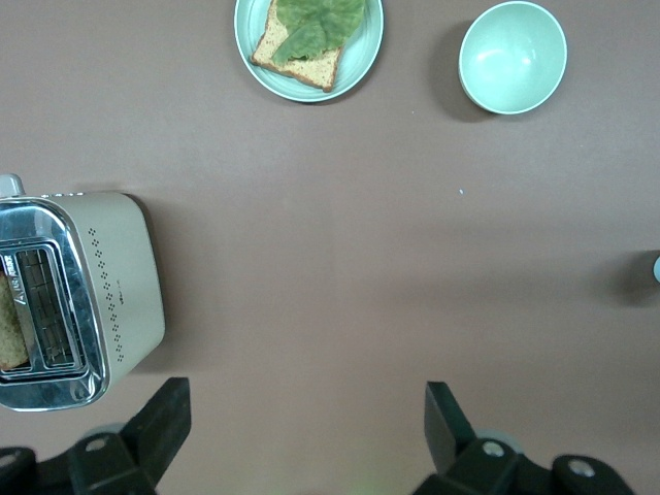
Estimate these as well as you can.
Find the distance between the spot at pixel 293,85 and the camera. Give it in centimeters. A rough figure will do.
56 cm

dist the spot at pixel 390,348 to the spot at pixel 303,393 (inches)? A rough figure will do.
6 in

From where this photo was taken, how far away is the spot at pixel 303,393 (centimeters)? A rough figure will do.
65 cm

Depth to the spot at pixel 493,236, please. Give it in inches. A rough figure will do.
24 in

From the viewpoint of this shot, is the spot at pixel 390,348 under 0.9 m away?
yes

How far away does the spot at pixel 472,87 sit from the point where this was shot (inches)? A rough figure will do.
21 in

